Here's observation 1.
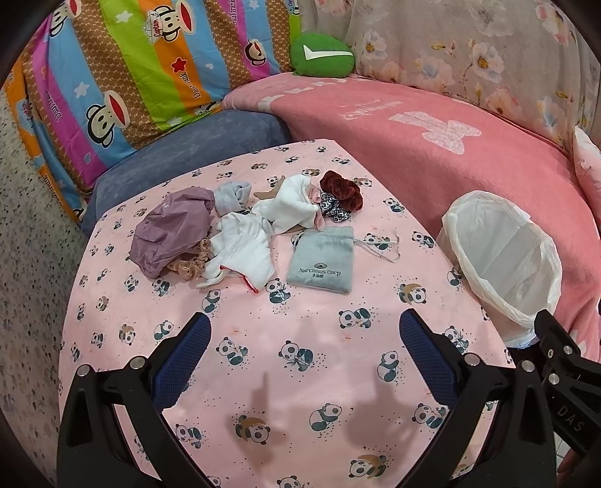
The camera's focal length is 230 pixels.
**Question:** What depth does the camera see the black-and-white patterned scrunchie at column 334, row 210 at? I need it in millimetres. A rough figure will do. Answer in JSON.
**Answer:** {"estimate_mm": 323}

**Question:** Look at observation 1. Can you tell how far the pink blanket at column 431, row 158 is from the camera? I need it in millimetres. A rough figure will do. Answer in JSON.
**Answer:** {"estimate_mm": 401}

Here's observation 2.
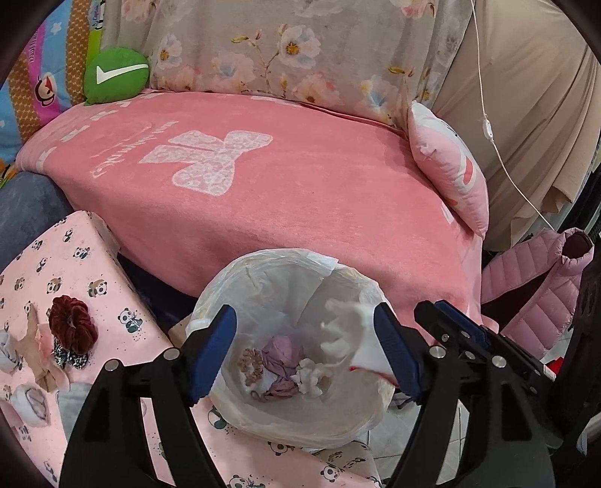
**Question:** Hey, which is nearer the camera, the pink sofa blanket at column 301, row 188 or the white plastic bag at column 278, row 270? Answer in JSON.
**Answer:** {"estimate": "white plastic bag"}

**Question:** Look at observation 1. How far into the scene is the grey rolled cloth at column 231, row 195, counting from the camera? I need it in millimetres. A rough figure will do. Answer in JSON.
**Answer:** {"estimate_mm": 341}

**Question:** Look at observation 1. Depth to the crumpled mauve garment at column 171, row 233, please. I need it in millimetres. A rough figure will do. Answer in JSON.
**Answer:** {"estimate_mm": 248}

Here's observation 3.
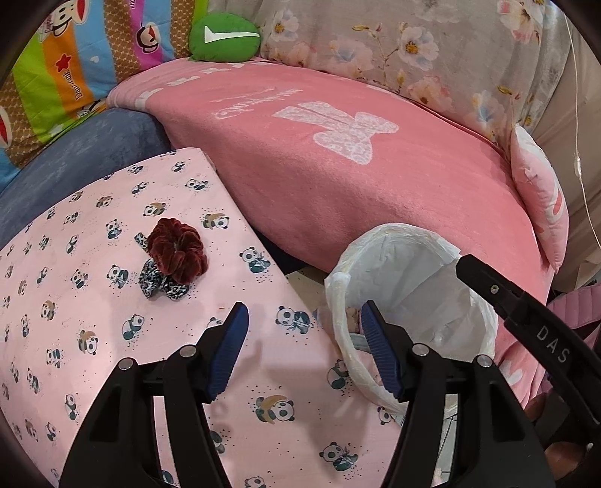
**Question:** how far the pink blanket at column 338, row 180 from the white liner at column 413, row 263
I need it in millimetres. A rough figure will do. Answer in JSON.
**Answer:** {"estimate_mm": 174}

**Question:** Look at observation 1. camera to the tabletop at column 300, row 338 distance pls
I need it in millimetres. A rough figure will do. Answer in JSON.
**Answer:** {"estimate_mm": 227}

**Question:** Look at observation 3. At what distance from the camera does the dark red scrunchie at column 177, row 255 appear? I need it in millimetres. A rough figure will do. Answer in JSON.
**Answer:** {"estimate_mm": 193}

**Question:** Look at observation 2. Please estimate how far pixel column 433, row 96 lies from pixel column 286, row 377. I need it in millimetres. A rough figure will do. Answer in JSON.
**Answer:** {"estimate_mm": 937}

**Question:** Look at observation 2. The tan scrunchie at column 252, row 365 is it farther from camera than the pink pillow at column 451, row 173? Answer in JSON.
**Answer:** {"estimate": false}

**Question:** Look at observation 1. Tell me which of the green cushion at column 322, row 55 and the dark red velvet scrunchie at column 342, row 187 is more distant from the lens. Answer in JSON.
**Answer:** {"estimate": "green cushion"}

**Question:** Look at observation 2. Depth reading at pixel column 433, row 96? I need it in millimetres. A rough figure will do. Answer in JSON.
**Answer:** {"estimate_mm": 602}

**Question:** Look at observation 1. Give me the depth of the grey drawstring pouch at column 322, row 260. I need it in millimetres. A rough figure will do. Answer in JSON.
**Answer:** {"estimate_mm": 280}

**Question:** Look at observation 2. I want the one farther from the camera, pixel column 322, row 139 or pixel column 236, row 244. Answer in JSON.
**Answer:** {"estimate": "pixel column 322, row 139"}

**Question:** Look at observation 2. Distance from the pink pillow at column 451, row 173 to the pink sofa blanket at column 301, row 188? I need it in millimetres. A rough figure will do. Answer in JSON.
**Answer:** {"estimate_mm": 395}

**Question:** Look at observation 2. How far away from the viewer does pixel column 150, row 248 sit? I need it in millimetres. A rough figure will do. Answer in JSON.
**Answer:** {"estimate_mm": 370}

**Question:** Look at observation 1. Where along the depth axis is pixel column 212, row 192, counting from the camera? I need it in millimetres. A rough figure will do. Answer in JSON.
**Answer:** {"estimate_mm": 296}

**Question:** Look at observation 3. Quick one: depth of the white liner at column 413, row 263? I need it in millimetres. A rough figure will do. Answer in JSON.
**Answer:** {"estimate_mm": 336}

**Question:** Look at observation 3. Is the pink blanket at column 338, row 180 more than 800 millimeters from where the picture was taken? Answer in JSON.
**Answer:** {"estimate": false}

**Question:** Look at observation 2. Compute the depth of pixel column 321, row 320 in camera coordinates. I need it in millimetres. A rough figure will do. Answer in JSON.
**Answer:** {"estimate_mm": 388}

